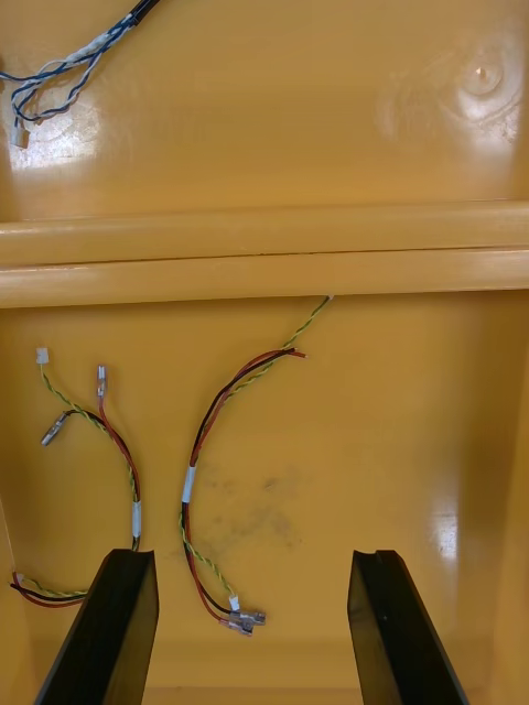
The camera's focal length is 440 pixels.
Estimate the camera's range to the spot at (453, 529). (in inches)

10.1 in

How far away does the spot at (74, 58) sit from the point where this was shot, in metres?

0.194 m

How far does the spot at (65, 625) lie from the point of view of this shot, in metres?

0.280 m

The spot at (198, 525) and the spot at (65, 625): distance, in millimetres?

119 mm

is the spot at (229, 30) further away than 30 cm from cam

No

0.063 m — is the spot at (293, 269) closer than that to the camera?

No

